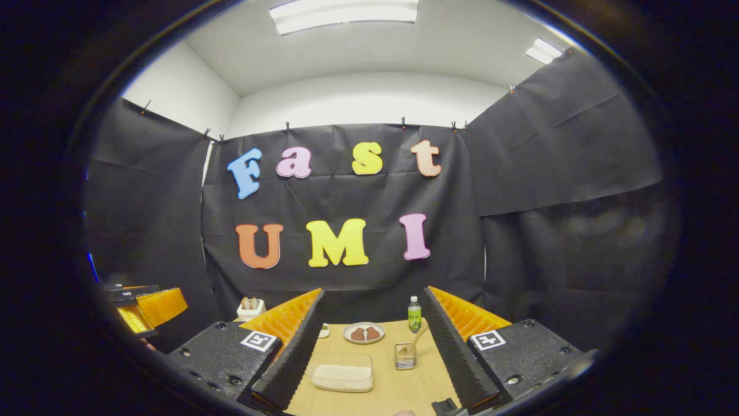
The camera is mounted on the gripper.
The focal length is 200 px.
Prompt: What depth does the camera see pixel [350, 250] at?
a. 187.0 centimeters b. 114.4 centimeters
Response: b

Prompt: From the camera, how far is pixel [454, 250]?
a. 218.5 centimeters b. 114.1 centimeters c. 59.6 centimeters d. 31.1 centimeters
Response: b

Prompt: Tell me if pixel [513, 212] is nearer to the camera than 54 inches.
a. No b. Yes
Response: b

